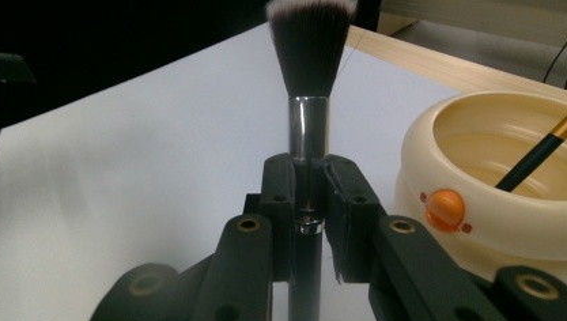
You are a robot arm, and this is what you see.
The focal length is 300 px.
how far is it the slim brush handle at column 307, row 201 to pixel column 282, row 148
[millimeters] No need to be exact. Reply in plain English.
I'd say 223 millimeters.

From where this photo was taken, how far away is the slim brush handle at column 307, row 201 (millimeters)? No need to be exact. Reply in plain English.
The depth is 88 millimeters.

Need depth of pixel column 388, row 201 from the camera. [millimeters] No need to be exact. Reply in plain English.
Depth: 244 millimeters.

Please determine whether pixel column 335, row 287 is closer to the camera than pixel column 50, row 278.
Yep

